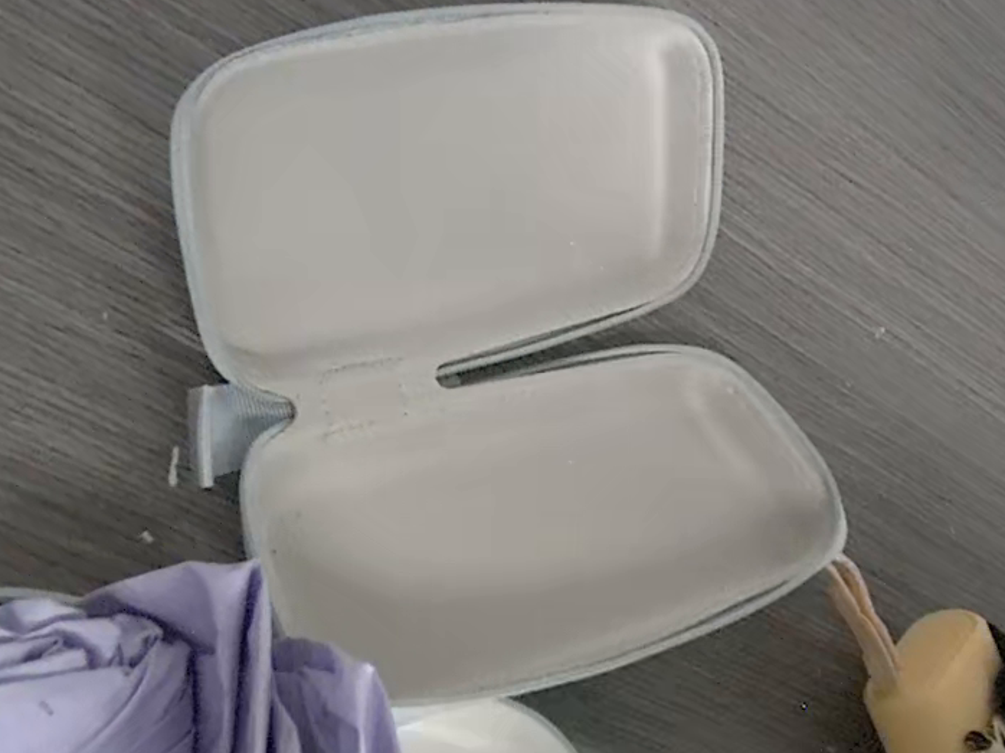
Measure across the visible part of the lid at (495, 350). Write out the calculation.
Real size ~ 16.5 cm
Edge pixels: (402, 16), (586, 674)
Size in pixels = sqrt((586 - 402)**2 + (674 - 16)**2) = 683 px
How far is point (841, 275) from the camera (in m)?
0.37
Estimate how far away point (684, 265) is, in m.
0.31
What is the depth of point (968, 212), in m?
0.41
